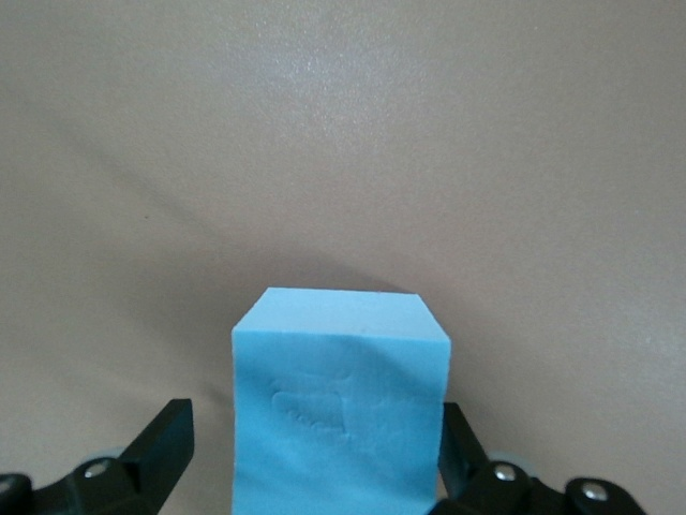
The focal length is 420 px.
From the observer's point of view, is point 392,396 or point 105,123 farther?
point 105,123

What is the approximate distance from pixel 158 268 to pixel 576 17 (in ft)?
0.628

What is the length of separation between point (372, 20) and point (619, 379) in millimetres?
179

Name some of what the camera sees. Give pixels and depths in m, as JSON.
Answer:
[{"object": "blue block", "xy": [340, 402], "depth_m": 0.113}]

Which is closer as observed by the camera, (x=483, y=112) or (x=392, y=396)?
(x=392, y=396)

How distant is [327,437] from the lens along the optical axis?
0.375 ft

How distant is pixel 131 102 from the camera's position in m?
0.161

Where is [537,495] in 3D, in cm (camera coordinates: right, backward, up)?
(4.7, -10.2, -5.8)

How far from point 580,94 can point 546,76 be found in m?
0.015

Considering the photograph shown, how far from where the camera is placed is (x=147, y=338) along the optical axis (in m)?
0.173

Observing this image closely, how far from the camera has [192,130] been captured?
0.532 feet

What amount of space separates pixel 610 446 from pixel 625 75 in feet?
0.511

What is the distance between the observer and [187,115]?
0.161 meters

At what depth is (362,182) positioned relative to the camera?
165 millimetres

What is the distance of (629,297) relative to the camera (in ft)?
0.564

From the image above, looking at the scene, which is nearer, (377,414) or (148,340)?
(377,414)

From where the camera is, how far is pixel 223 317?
17.2cm

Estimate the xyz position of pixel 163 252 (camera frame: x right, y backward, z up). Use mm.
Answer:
(-74, -168, 3)
